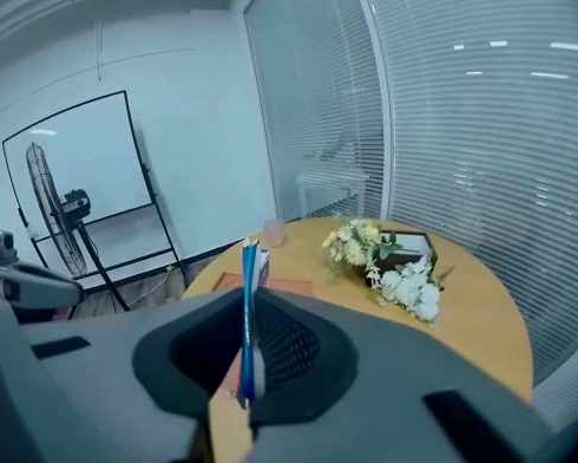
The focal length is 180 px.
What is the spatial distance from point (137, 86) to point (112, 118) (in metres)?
0.482

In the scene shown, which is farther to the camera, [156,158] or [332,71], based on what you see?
[156,158]

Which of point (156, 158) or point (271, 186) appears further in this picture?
point (271, 186)

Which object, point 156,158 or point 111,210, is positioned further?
point 156,158

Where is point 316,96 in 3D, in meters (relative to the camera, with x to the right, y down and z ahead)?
(0.200, -0.803, 0.910)

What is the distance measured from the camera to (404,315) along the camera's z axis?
1.385 ft

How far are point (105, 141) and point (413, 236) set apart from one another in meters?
1.840

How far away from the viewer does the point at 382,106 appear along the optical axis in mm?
646

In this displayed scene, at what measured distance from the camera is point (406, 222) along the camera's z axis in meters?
0.815

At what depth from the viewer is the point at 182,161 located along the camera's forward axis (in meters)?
1.389

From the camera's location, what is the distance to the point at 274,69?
3.421ft

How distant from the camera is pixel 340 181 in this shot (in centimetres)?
107.0

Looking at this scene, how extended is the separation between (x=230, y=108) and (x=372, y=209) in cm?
155.3

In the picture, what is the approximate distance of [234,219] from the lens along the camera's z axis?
1.916 meters

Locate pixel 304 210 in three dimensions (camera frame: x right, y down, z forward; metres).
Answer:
(0.134, -0.169, 1.488)

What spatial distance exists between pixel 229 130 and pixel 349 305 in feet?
5.706

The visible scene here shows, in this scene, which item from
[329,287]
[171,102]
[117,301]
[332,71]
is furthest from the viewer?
[117,301]

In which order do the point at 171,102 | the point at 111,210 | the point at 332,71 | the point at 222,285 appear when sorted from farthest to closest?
the point at 171,102 → the point at 111,210 → the point at 332,71 → the point at 222,285

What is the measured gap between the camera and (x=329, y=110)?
2.929ft

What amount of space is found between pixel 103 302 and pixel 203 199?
1.577m

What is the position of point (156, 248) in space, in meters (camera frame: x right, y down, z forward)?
(-1.355, 0.222, 1.553)

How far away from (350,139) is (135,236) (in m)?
2.000

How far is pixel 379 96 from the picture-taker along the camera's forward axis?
64.9cm
